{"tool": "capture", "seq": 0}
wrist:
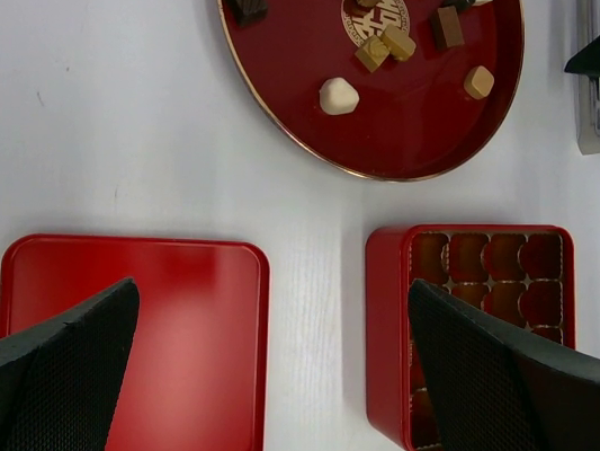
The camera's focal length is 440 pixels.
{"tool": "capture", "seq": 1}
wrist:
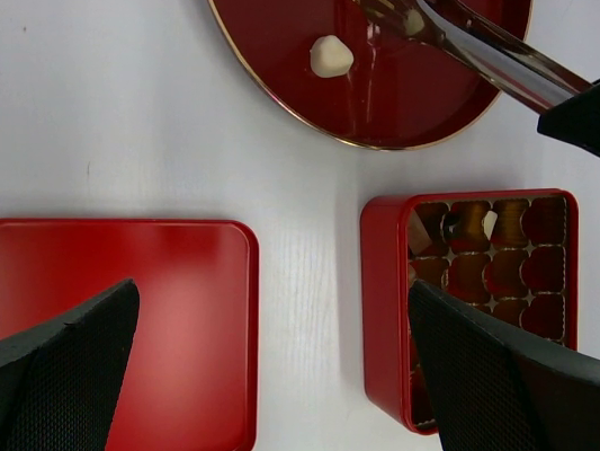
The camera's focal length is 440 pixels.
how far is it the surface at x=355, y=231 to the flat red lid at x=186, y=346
16.1 centimeters.
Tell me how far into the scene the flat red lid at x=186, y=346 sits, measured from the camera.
31.5 centimeters.
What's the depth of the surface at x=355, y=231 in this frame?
36.8 centimeters.
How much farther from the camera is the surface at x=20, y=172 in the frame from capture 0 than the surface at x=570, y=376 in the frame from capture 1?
22.0 centimeters.
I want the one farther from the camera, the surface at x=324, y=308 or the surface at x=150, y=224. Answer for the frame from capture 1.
The surface at x=324, y=308.
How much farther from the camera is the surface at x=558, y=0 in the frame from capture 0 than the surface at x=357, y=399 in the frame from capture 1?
11.7 centimeters.
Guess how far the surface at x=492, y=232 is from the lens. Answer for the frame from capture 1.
40.3 centimeters.
